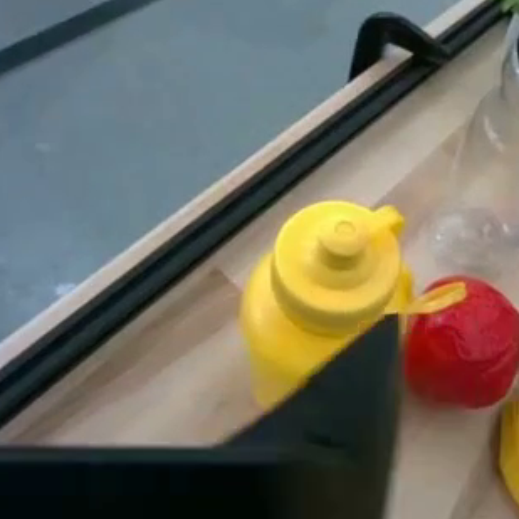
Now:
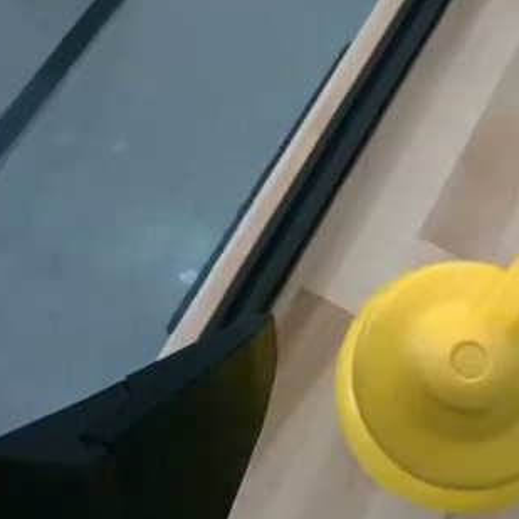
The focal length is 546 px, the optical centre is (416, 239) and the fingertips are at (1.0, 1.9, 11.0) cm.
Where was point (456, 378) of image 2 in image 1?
[336, 237]
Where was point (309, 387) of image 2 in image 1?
[197, 343]
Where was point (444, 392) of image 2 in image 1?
[328, 242]
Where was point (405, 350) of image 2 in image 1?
[308, 236]
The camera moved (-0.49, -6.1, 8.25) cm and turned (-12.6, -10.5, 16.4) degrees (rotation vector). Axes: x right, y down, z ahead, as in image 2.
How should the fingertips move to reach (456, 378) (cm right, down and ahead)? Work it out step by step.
In image 1: (336, 237)
Lens distortion: small
Corrected for the turn = (336, 237) rotated by (12.6, 10.5, -16.4) degrees = (420, 126)
Disparity in y = 126 - 378 = -252 px
Pixels from centre = 126 - 239 = -113 px
Depth = (focal length * move down - pixels from centre * move ahead) / disparity = (546 * (-6.1) - (-113) * 8.25) / (-252) = (-3330.6 - (-932.25)) / (-252) = -2398.35 / (-252) = 9.5 cm
Right of the camera = (x - centre x) * depth / focal length = (456 - 416) * 9.5 / 546 = 0.7 cm
Down from the camera = (y - centre y) * depth / focal length = (378 - 239) * 9.5 / 546 = 2.4 cm
Offset = (right, down, depth) - fingertips = (0.7, 2.4, 9.5) - (1.0, 1.9, 11.0) = (-0.3, 0.5, -1.5) cm
Is that point where the fingertips would close? yes
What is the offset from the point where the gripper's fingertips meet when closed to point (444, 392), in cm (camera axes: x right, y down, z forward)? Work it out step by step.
In image 1: (328, 242)
Lens distortion: small
Corrected for the turn = (328, 242) rotated by (12.6, 10.5, -16.4) degrees = (414, 133)
Disparity in y = 133 - 392 = -259 px
Pixels from centre = 133 - 239 = -106 px
Depth = (focal length * move down - pixels from centre * move ahead) / disparity = (546 * (-6.1) - (-106) * 8.25) / (-259) = (-3330.6 - (-874.5)) / (-259) = -2456.1 / (-259) = 9.5 cm
Right of the camera = (x - centre x) * depth / focal length = (444 - 416) * 9.5 / 546 = 0.5 cm
Down from the camera = (y - centre y) * depth / focal length = (392 - 239) * 9.5 / 546 = 2.7 cm
Offset = (right, down, depth) - fingertips = (0.5, 2.7, 9.5) - (1.0, 1.9, 11.0) = (-0.5, 0.8, -1.5) cm
Is that point where the fingertips would close? yes
